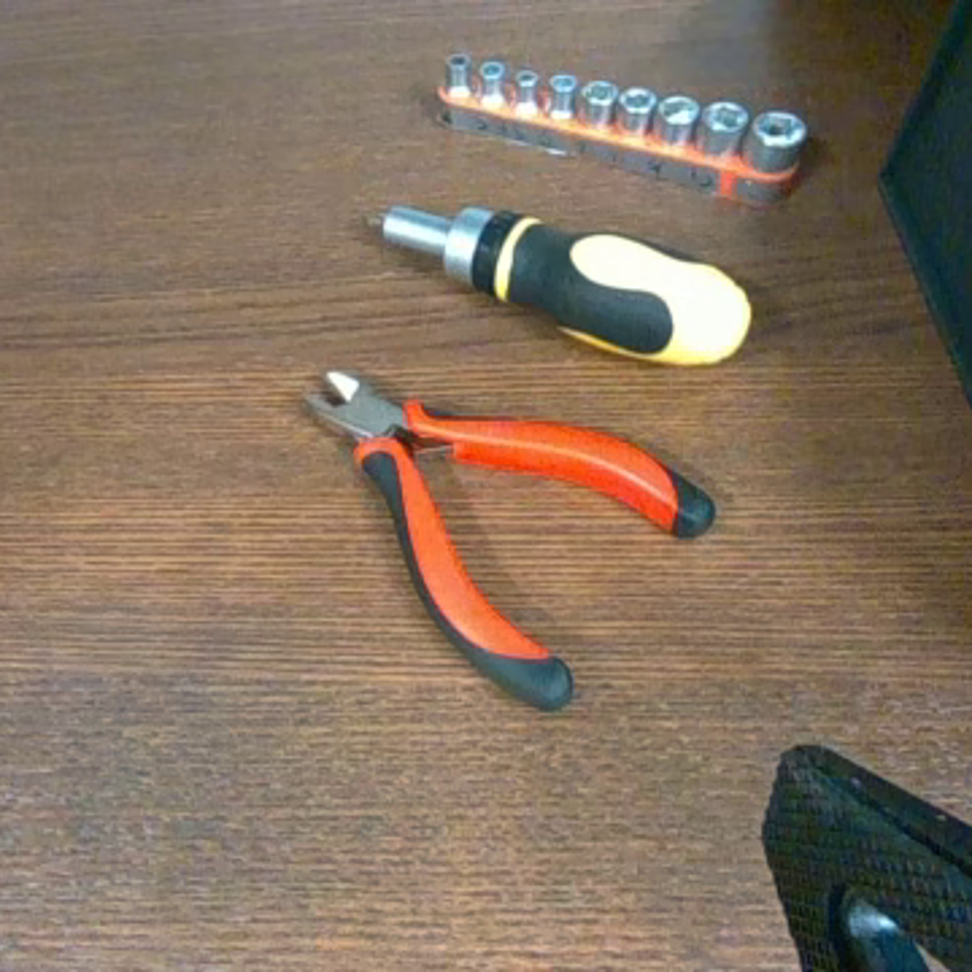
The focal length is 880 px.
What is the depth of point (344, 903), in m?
0.18
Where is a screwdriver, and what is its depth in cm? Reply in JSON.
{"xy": [638, 301], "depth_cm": 22.6}
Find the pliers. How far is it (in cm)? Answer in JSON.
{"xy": [571, 454], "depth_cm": 22.1}
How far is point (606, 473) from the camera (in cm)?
21.8
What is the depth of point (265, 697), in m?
0.21
